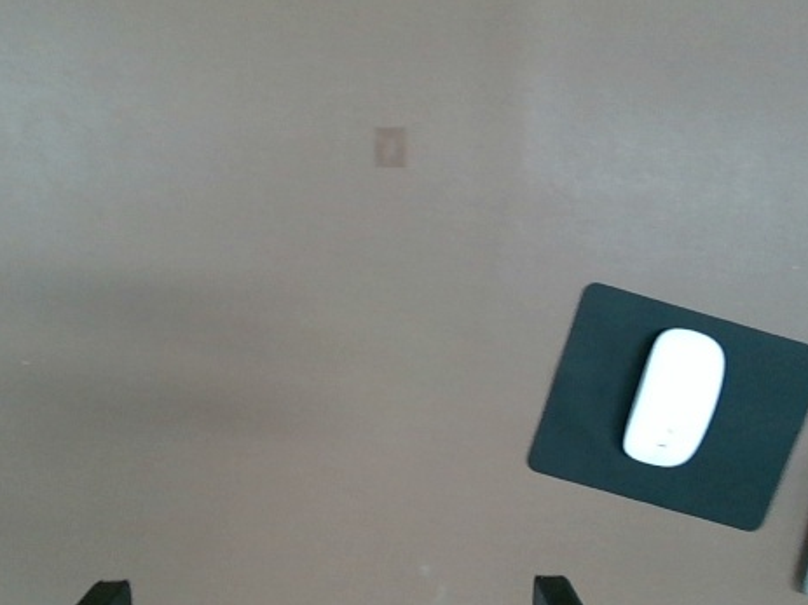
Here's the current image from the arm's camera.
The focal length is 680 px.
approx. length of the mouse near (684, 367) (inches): 4.3
